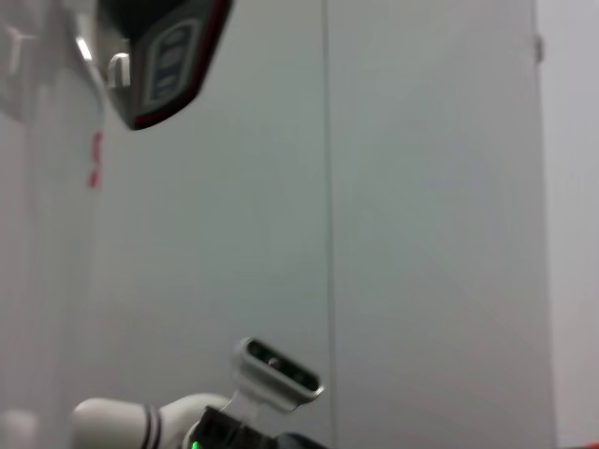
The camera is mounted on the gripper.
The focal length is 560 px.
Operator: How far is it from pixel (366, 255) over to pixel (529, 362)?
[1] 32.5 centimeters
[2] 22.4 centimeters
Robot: 1
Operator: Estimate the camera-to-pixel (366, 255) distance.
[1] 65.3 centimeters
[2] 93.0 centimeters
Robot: 2
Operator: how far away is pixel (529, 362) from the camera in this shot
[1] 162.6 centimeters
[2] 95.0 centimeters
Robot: 2
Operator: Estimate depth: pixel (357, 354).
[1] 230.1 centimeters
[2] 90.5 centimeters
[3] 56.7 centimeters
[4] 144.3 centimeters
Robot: 2
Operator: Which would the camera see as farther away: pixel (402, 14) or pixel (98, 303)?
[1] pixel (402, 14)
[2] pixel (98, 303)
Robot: 1
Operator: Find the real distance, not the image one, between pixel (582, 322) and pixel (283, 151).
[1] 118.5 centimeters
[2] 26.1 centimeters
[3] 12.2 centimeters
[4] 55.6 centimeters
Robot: 4
